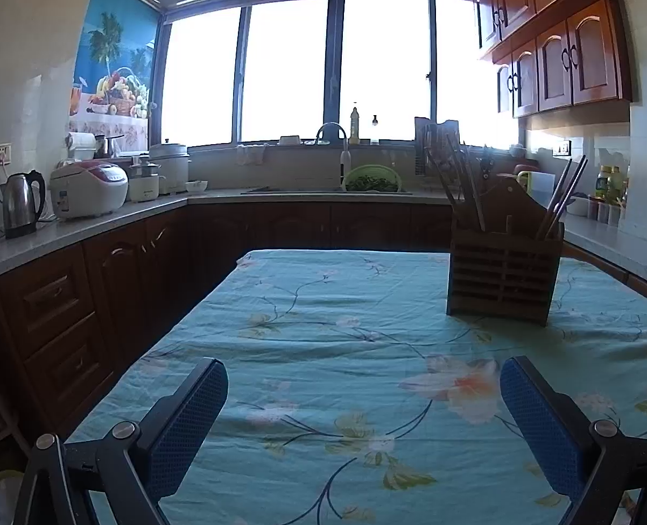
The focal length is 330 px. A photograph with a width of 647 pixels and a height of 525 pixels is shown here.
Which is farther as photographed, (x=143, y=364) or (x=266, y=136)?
(x=266, y=136)

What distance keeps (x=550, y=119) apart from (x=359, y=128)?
1.096 metres

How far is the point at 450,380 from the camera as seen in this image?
267mm

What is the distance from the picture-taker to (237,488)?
0.531 ft

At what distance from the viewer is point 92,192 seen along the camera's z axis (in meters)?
0.910

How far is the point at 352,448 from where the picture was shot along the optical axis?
198 mm

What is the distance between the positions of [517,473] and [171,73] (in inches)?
99.33

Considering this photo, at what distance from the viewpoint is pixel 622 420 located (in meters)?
0.164

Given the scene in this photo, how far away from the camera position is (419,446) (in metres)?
0.195

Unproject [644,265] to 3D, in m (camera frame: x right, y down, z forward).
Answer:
(0.589, 0.007, 0.419)

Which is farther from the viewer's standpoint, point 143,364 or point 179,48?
point 179,48

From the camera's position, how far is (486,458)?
174mm

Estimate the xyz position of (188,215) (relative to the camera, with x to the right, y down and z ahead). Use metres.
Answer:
(-0.601, -0.204, 1.411)

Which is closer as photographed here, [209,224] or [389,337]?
[389,337]

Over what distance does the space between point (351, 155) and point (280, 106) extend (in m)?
0.565

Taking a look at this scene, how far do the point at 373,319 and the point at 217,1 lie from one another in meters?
2.356

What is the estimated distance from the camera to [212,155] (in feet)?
6.119
